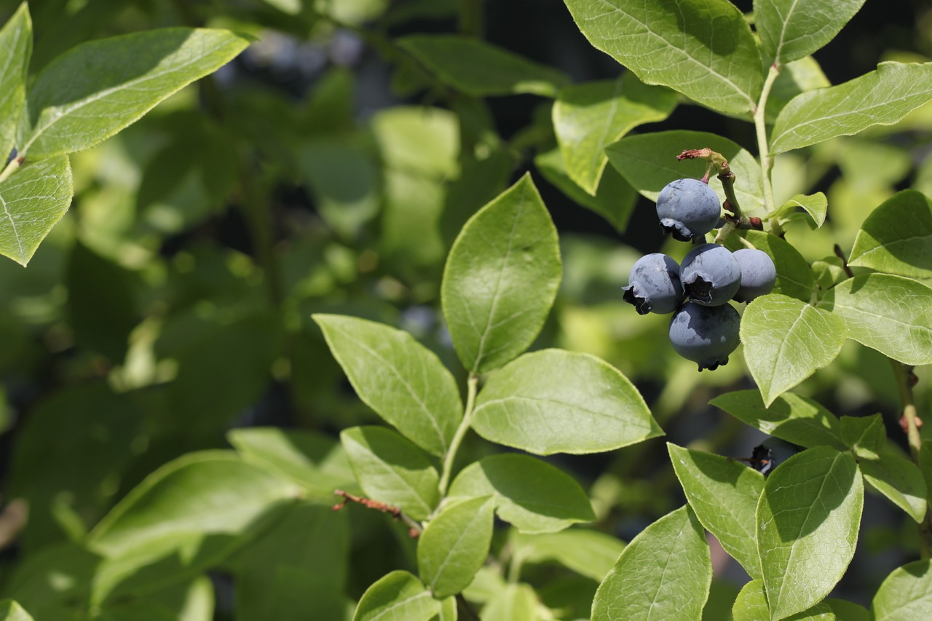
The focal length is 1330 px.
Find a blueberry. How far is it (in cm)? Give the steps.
Pixel: (705, 334)
Opposite edges: (670, 331), (737, 335)
Size in the image = √((737 - 670)² + (335 - 331)²) = 67 px
Real size ≈ 1.2 cm
Depth = focal length × real size / size in the image = 1330 × 1.2 / 67 = 23.8 cm
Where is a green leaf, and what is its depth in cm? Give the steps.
Pixel: (116, 84)
Opposite edges: (17, 135), (245, 36)
Size in the image = √((245 - 17)² + (135 - 36)²) = 249 px
Real size ≈ 5.2 cm
Depth = focal length × real size / size in the image = 1330 × 5.2 / 249 = 27.8 cm
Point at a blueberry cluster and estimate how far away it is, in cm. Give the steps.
Pixel: (698, 278)
Opposite edges: (683, 179), (711, 369)
Size in the image = √((711 - 683)² + (369 - 179)²) = 192 px
Real size ≈ 3.5 cm
Depth = focal length × real size / size in the image = 1330 × 3.5 / 192 = 24.2 cm
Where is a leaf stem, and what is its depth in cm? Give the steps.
Pixel: (459, 434)
Opposite edges: (441, 496), (476, 376)
Size in the image = √((476 - 441)² + (496 - 376)²) = 125 px
Real size ≈ 2.7 cm
Depth = focal length × real size / size in the image = 1330 × 2.7 / 125 = 28.7 cm
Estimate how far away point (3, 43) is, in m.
0.28
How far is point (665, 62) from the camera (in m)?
0.26
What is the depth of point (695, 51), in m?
0.26
